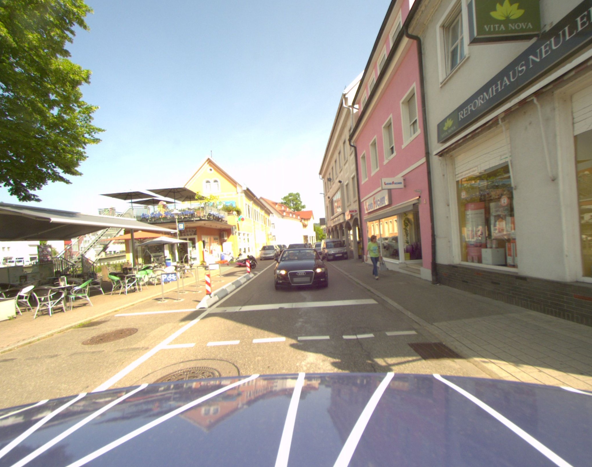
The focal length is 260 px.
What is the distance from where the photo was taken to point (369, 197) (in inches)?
566

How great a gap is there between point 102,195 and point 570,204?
25.1 metres

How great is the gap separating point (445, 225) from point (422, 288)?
2.10 metres

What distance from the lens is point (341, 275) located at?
12.8 m

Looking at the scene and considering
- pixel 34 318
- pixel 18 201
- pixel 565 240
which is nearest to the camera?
pixel 565 240

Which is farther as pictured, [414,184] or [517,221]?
[414,184]

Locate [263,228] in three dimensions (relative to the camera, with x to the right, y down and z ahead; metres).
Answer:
(-5.52, -0.83, 45.45)

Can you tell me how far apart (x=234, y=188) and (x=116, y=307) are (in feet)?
80.9

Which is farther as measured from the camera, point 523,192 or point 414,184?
point 414,184

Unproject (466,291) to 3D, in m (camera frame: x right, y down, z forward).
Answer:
(4.13, 1.40, 6.16)

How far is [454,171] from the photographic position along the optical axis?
6.73 meters

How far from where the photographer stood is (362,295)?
7.93 metres

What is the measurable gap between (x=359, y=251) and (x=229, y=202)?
14469mm

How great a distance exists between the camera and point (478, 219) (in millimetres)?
6349

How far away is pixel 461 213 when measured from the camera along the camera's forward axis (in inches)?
263

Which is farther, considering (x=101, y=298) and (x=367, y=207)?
(x=367, y=207)

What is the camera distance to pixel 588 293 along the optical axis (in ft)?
11.9

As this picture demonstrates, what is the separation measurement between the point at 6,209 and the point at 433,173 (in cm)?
1274

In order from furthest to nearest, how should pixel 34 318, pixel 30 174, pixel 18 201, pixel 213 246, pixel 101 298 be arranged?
pixel 213 246
pixel 101 298
pixel 18 201
pixel 30 174
pixel 34 318

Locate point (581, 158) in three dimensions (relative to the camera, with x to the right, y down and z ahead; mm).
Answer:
(4196, -1103, 3773)

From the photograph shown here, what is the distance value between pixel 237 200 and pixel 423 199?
84.9 ft

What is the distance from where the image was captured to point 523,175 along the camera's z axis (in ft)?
14.7

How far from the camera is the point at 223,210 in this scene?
2541 centimetres
